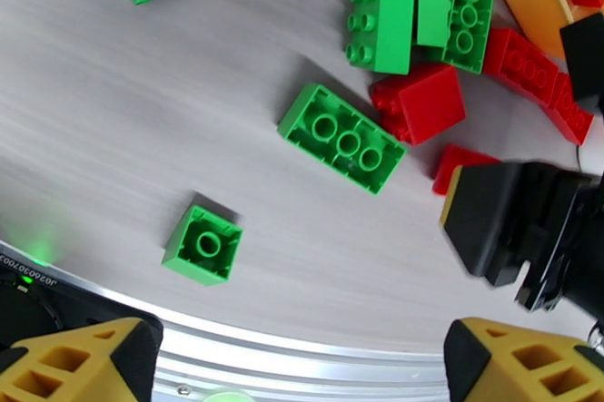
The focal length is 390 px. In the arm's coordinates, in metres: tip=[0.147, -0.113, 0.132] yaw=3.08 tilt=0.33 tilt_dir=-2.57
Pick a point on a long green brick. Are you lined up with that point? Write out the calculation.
Long green brick: pixel (341, 136)
Spot straight below the gripper: (227, 188)
Offset right in the image ≈ 0.055 m
Offset up in the image ≈ 0.031 m
Image right, in the arm's axes = (cos(yaw), sin(yaw)) = (cos(3.08), sin(3.08)) = (-0.998, 0.062)
Image up, in the arm's axes = (-sin(yaw), cos(yaw)) = (-0.062, -0.998)
Move = offset right × image right + offset up × image up = 0.055 × (-0.998, 0.062) + 0.031 × (-0.062, -0.998) = (-0.057, -0.028) m
Target = tip + move = (0.147, -0.113) + (-0.057, -0.028) = (0.090, -0.141) m
Length of the move = √((-0.057)² + (-0.028)²) = 0.064 m
Lined up (within 0.02 m)? 0.064 ≥ 0.02, so no
